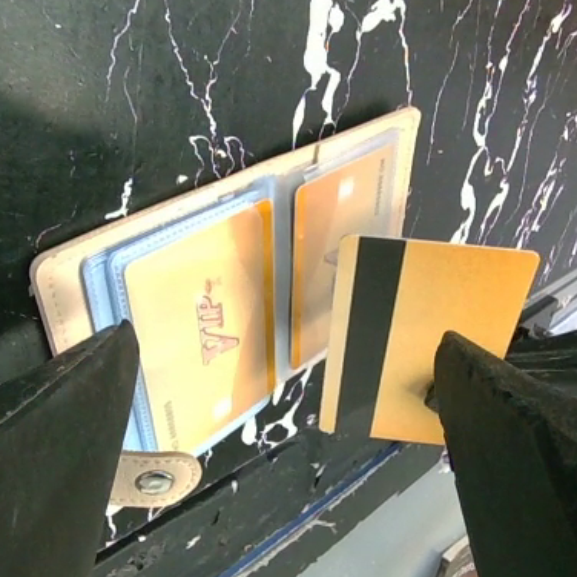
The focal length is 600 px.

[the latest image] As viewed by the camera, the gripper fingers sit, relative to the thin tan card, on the right.
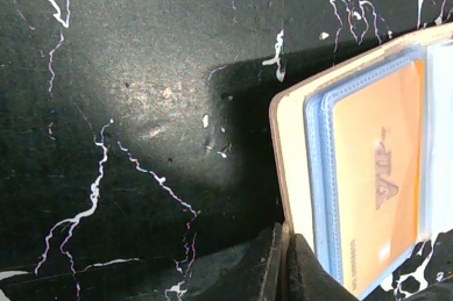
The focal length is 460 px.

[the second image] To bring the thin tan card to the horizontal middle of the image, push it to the left.
